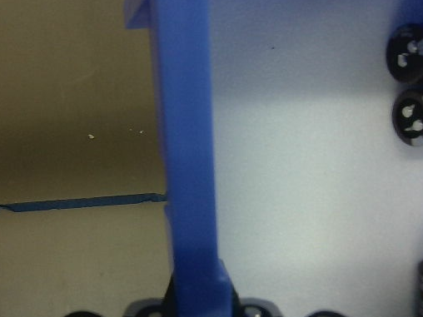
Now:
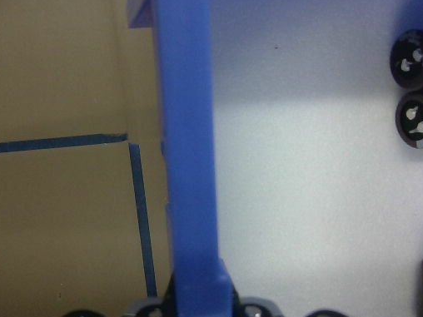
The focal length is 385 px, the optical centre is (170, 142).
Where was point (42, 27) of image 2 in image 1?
out of view
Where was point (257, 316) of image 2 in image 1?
on the gripper
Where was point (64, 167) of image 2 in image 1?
out of view
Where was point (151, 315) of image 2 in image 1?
on the gripper
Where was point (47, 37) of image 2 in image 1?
out of view
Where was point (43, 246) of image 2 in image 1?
out of view
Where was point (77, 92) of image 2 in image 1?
out of view
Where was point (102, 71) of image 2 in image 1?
out of view
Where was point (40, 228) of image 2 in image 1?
out of view
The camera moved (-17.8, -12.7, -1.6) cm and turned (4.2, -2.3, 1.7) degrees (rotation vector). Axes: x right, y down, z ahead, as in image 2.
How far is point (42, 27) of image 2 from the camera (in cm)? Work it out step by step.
Same point in image 1: out of view, so can't triangulate
Estimated depth: about 35.6 cm
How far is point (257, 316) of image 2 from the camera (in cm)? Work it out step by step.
Same point in image 1: it moves with the camera, so can't triangulate
Estimated depth: about 11.4 cm
